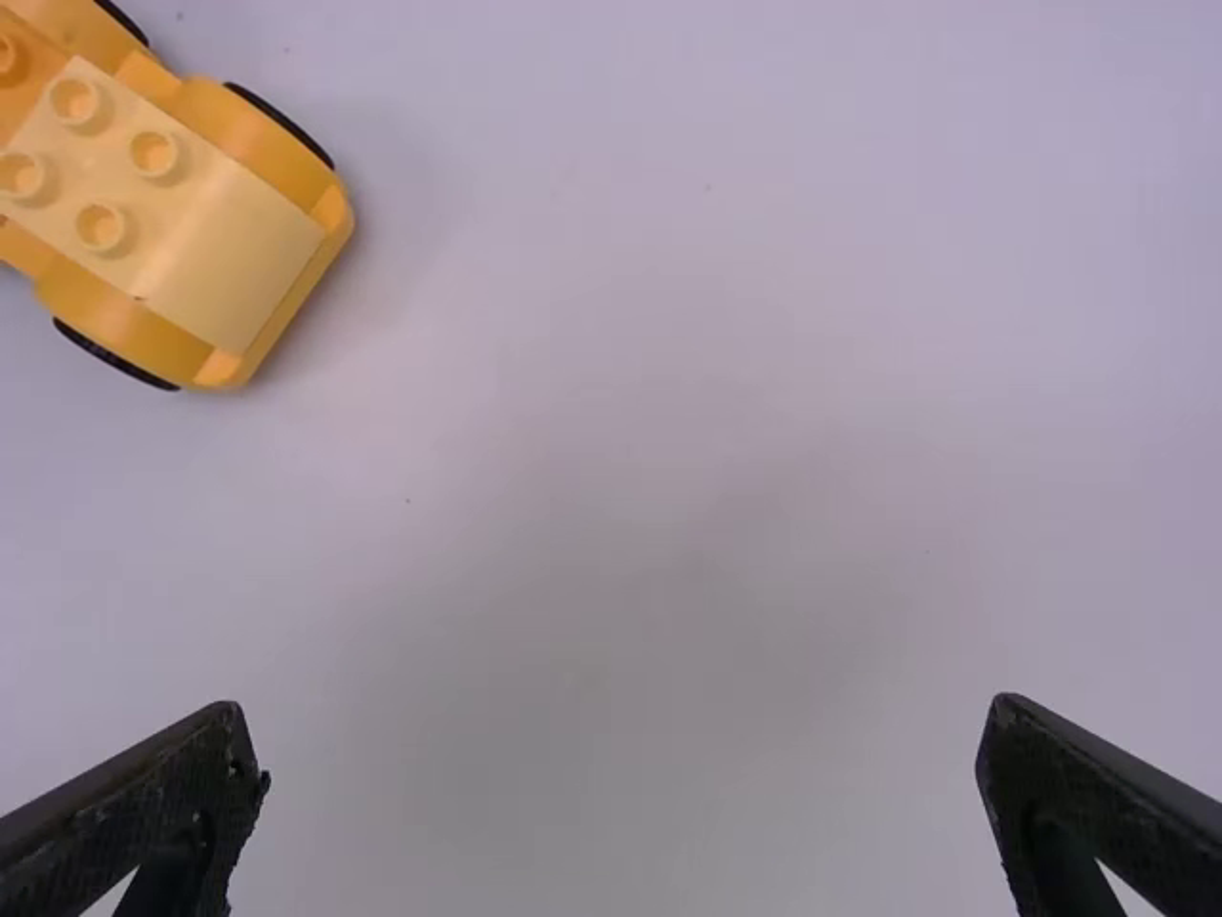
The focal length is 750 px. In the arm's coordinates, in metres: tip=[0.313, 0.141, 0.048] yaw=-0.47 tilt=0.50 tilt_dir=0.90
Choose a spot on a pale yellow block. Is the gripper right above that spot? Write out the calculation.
Pale yellow block: pixel (107, 180)
Going straight down, the gripper lands at: (581, 626)
Offset right in the picture ≈ -0.086 m
Offset up in the picture ≈ 0.088 m
Picture right, in the arm's axes = (cos(yaw), sin(yaw)) = (cos(-0.47), sin(-0.47)) = (0.892, -0.453)
Picture up, in the arm's axes = (-sin(yaw), cos(yaw)) = (0.453, 0.892)
Move = offset right × picture right + offset up × picture up = -0.086 × (0.892, -0.453) + 0.088 × (0.453, 0.892) = (-0.037, 0.117) m
Goal = tip + move = (0.313, 0.141) + (-0.037, 0.117) = (0.276, 0.258) m
Distance to move = √((-0.037)² + 0.117²) = 0.123 m
Lined up (within 0.02 m)? 0.123 ≥ 0.02, so no
